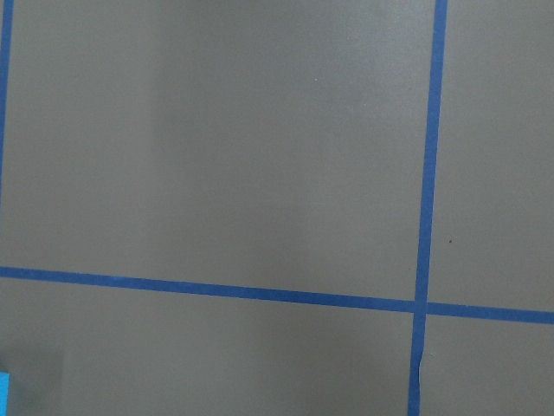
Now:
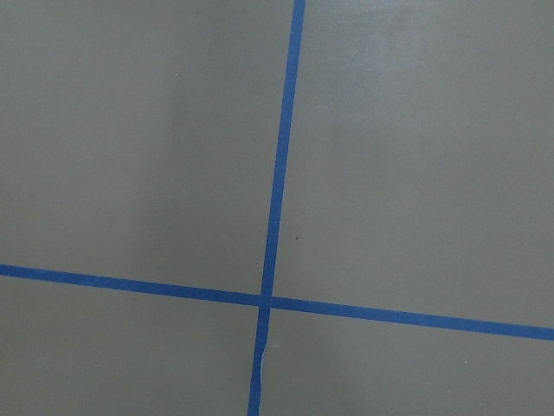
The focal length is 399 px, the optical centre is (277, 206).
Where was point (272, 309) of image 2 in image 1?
[428, 316]
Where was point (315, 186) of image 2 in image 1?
[468, 187]
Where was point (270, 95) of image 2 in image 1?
[415, 96]
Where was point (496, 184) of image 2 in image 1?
out of view
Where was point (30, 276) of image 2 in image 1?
[176, 289]
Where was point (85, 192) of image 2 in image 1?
[227, 203]
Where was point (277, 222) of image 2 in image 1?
[429, 225]
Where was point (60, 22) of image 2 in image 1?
[193, 32]
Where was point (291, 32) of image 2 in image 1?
[434, 30]
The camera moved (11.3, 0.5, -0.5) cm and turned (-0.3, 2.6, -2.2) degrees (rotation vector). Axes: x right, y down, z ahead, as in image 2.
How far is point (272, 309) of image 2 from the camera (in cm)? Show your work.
Same point in image 1: (428, 316)
Lens distortion: small
Corrected for the turn = (428, 316) rotated by (0.3, -2.6, 2.2) degrees = (403, 317)
Disparity in x = 403 − 272 = 131 px
Pixels from centre = 403 − 277 = 126 px
Depth = (focal length × move right − pixels from centre × move ahead) ÷ disparity = (399 × 11.3 − 126 × (-0.5)) ÷ 131 = (4508.7 − (-63)) ÷ 131 = 4571.7 ÷ 131 = 34.9 cm
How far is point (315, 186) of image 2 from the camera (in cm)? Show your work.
Same point in image 1: (468, 187)
Lens distortion: small
Corrected for the turn = (468, 187) rotated by (0.3, -2.6, 2.2) degrees = (447, 192)
Disparity in x = 447 − 315 = 132 px
Pixels from centre = 447 − 277 = 170 px
Depth = (focal length × move right − pixels from centre × move ahead) ÷ disparity = (399 × 11.3 − 170 × (-0.5)) ÷ 132 = (4508.7 − (-85)) ÷ 132 = 4593.7 ÷ 132 = 34.8 cm
